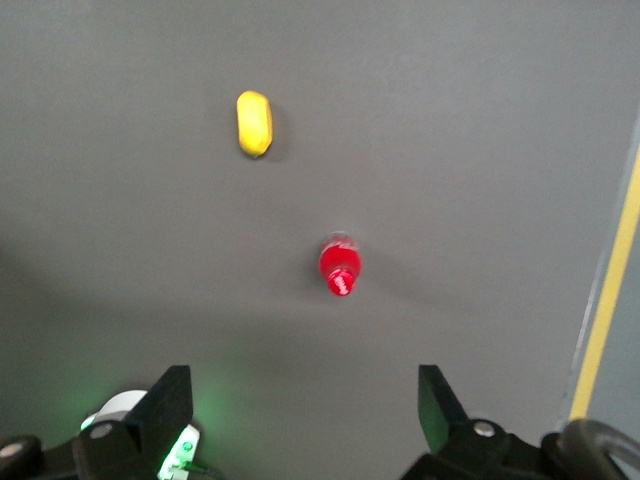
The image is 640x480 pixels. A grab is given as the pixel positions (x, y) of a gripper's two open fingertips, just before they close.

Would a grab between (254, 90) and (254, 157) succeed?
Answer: Yes

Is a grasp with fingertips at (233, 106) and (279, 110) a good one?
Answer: Yes

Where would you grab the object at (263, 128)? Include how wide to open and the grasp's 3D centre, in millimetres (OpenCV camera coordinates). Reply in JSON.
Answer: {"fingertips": [[235, 124], [279, 124]], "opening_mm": 61, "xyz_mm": [-93, -159, 530]}

